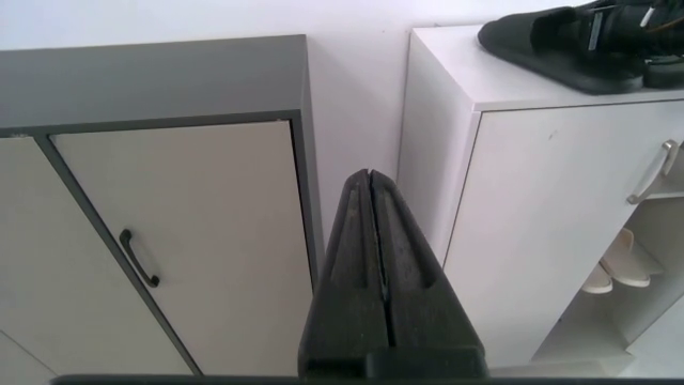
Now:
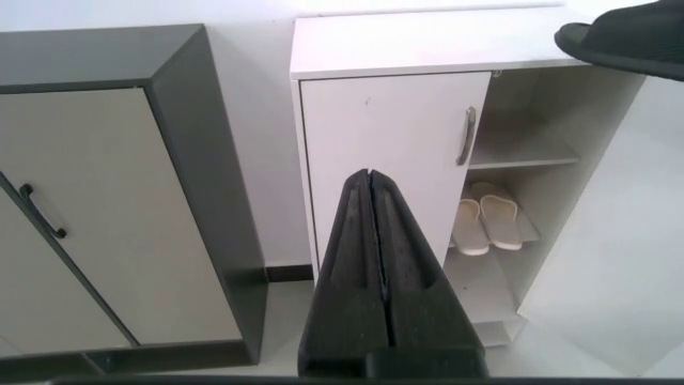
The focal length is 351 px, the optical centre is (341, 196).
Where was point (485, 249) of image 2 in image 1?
[610, 286]
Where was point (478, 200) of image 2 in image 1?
hidden
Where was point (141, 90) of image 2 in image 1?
[286, 123]
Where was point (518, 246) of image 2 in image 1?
[647, 282]
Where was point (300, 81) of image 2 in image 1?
[483, 113]
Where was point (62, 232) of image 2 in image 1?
[155, 280]
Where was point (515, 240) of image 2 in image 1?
[641, 275]
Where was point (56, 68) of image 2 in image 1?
[174, 95]
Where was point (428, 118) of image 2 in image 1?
[614, 152]
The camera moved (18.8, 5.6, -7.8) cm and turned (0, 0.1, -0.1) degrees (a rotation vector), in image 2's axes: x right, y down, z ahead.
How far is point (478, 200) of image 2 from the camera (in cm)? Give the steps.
Same point in image 1: hidden, so can't triangulate
Estimated depth: about 78.2 cm
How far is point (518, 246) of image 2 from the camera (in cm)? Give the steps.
Same point in image 1: (647, 282)
Lens distortion: small
Without the rotation = (647, 282) rotated by (0, -0.1, 0.1) degrees = (646, 282)
Disparity in x = 646 - 518 = 128 px
Pixels from centre = 646 - 341 = 305 px
Depth = (focal length * move right - pixels from centre * move ahead) / disparity = (351 * 18.8 - 305 * (-7.8)) / 128 = (6598.8 - (-2379)) / 128 = 8977.8 / 128 = 70.1 cm
